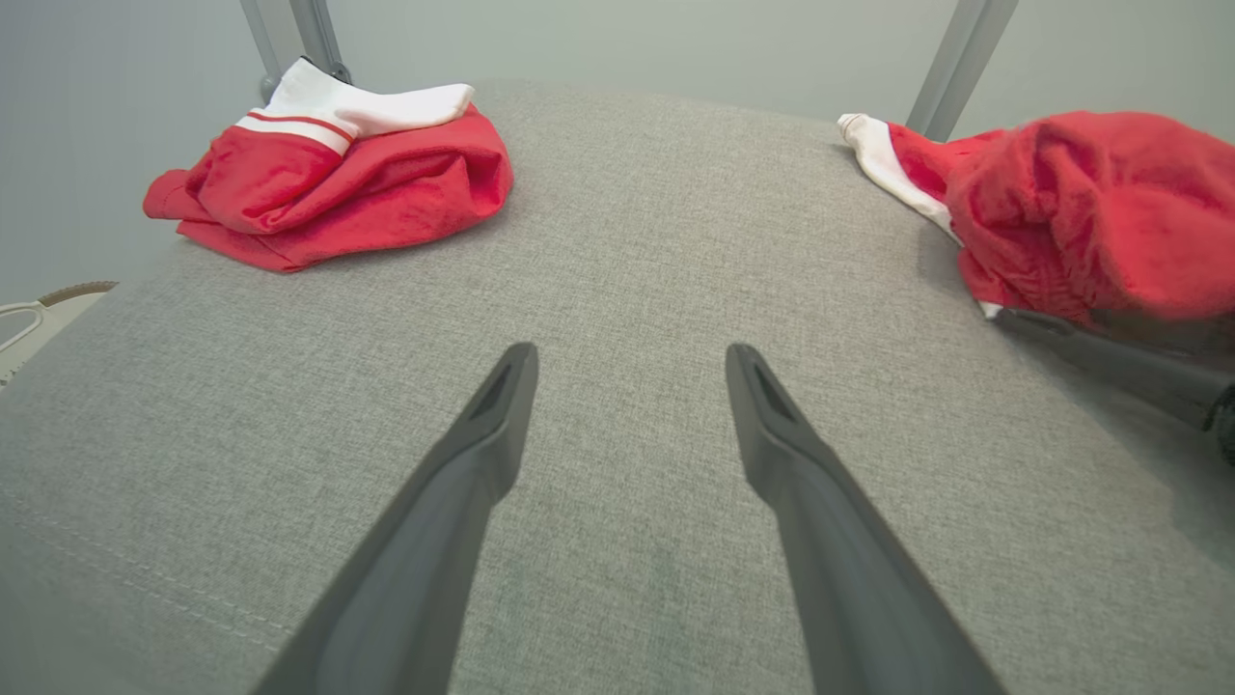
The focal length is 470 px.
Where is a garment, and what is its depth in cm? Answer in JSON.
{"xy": [1083, 201], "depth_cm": 18.1}
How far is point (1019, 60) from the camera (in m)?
0.55
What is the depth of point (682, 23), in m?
0.62
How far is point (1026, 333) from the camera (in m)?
0.21
